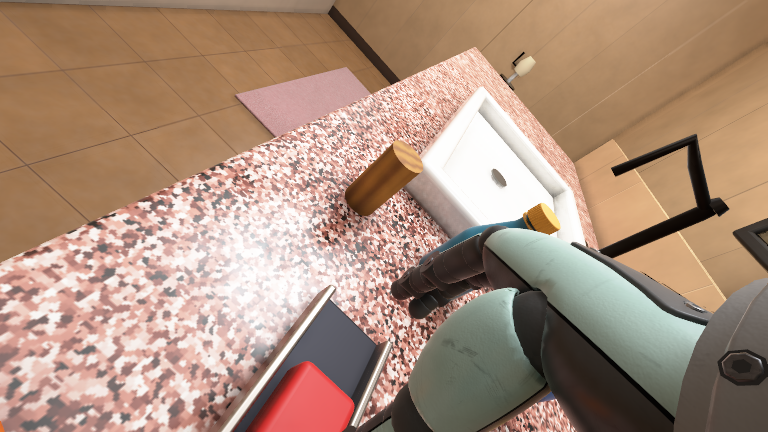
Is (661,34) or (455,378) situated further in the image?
(661,34)

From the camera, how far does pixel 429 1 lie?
2573mm

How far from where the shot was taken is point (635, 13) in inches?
85.83

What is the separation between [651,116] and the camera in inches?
93.52

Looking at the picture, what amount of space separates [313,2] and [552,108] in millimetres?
2074

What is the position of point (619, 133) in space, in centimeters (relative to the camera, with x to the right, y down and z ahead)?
(182.3, -63.8, 253.5)

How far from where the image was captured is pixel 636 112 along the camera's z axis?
243.3 centimetres

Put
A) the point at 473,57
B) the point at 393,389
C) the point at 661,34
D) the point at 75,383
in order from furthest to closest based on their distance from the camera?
1. the point at 661,34
2. the point at 473,57
3. the point at 393,389
4. the point at 75,383

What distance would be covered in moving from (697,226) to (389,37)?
2476 mm

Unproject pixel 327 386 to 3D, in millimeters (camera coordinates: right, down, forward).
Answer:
(-38, 113, 218)

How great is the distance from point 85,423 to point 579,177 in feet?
6.061

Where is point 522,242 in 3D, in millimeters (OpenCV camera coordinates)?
(39, 8, 93)

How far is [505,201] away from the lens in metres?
0.737

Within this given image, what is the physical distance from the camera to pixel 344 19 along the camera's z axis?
2.868 meters

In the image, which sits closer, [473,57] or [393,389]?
[393,389]

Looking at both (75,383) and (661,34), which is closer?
(75,383)

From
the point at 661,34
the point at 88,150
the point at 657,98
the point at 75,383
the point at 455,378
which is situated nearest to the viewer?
the point at 455,378

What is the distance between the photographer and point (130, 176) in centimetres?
108.9

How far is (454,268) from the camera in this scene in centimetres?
13.3

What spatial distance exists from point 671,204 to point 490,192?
1.442m

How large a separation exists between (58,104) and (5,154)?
0.247 meters

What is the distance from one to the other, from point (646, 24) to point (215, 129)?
2.751 meters

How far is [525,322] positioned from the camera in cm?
7.0
